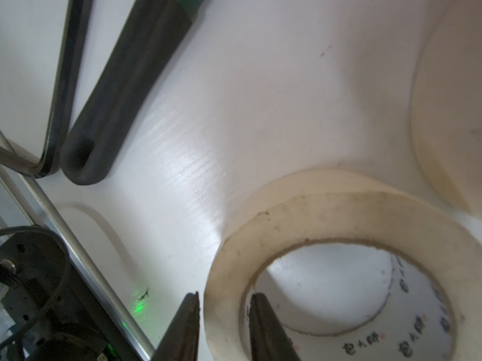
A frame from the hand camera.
What about the art tape roll at (x=441, y=325), within 10 cm of the jaw tips? (Y/N)
Y
